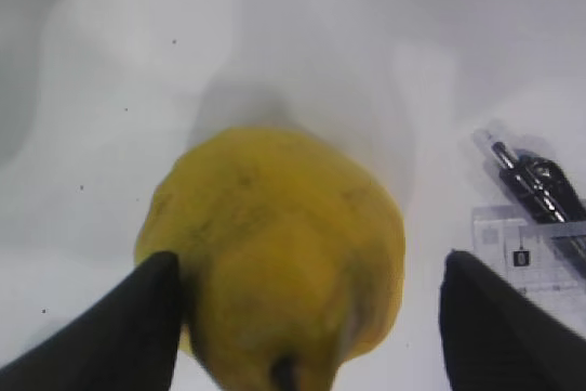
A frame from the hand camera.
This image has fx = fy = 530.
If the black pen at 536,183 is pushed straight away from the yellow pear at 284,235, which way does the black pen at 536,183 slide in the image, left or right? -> right
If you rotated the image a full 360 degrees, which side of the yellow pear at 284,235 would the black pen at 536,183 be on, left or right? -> right
